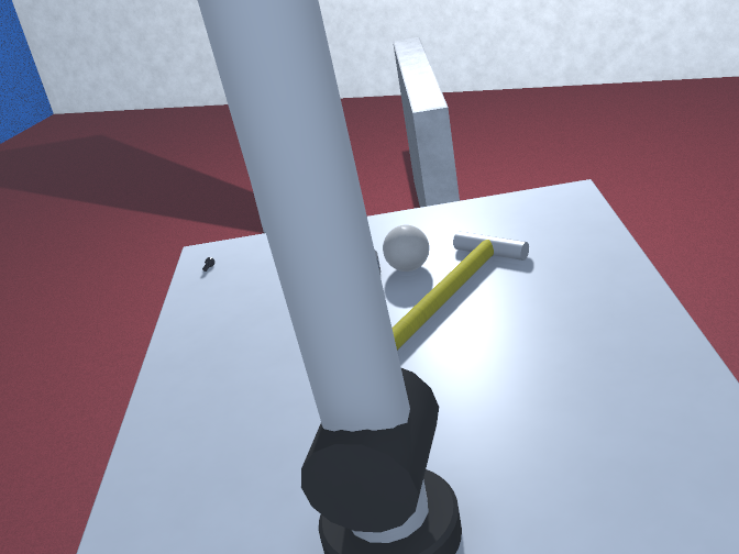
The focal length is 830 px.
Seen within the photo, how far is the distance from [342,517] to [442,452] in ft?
0.632

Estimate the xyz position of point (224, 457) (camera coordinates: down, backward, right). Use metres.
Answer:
(0.194, -0.898, -0.155)

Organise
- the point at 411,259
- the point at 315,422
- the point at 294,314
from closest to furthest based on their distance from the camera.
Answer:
the point at 294,314 < the point at 315,422 < the point at 411,259

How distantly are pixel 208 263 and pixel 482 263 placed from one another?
432mm

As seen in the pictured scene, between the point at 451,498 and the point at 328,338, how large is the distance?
227 millimetres

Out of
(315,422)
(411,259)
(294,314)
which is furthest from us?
(411,259)

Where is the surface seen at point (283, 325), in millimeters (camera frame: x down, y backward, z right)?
(66, -1116, -115)

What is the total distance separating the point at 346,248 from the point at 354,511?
230 millimetres

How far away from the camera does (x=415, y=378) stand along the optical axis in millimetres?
715

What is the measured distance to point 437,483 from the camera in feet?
2.489

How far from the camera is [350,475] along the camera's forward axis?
2.142 ft

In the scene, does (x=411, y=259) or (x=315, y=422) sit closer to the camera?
(x=315, y=422)

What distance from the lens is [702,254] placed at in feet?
7.996

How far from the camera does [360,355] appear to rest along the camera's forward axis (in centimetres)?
61.8

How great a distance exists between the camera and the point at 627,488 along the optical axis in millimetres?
758

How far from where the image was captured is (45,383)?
7.984 feet

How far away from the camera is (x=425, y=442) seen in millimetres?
682

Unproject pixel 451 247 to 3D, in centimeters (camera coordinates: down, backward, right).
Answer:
(-4.3, -123.0, 12.2)

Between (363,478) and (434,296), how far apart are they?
17.64 inches

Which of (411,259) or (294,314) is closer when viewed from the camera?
(294,314)

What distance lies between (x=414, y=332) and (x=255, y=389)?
0.205 metres

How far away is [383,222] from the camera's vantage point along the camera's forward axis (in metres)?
1.345
